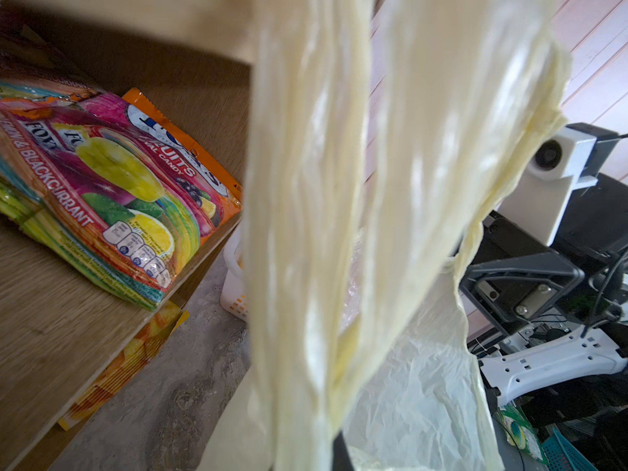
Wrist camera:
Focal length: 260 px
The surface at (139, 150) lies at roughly 18.2 centimetres from the camera.
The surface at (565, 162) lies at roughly 18.3 centimetres from the camera.
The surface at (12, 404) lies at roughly 9.6 centimetres from the camera.
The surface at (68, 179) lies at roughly 13.4 centimetres from the camera.
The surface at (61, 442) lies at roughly 19.6 centimetres from the camera.
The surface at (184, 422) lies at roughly 27.1 centimetres from the camera.
